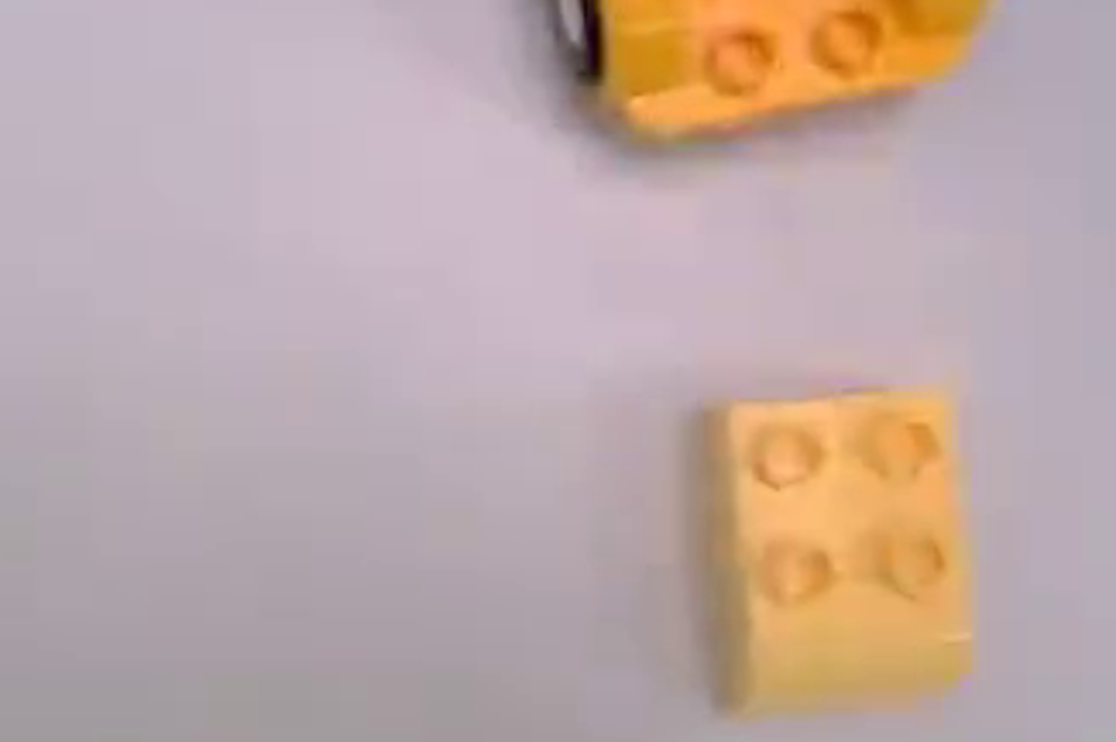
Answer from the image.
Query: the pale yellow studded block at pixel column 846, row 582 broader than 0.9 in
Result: Yes
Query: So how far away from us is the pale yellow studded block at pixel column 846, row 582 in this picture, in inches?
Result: Roughly 7.6 in
